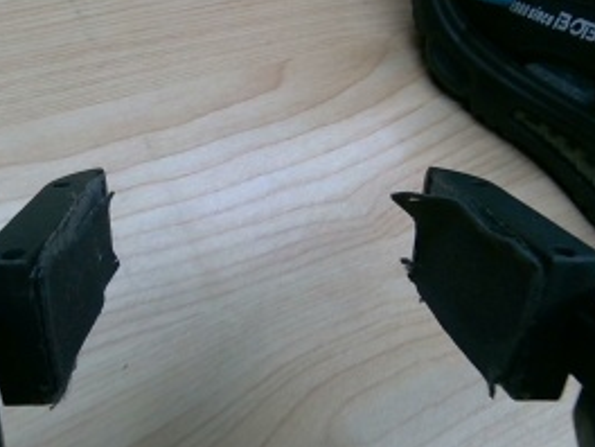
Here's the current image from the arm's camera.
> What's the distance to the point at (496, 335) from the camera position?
It's about 3.2 in away.
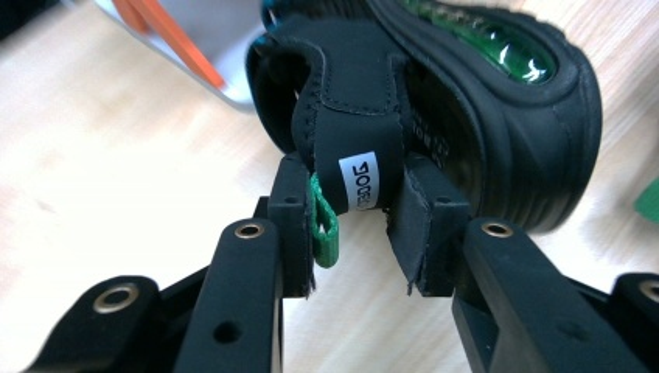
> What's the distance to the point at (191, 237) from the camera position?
It's about 7.6 in away.
